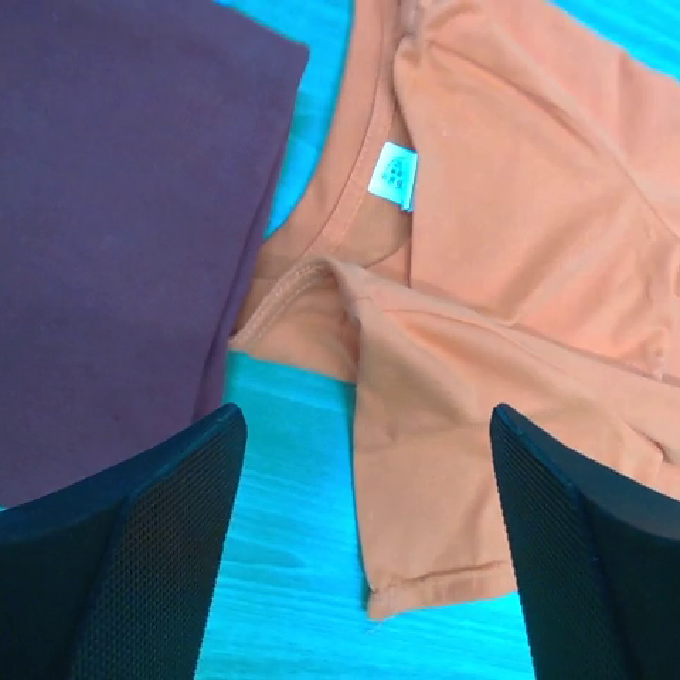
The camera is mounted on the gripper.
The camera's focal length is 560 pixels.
the single white label near (394, 173) L-R distance from jaws: 10 millimetres to the right
tool tip to the single white label near (394, 173) along axis: 162 millimetres
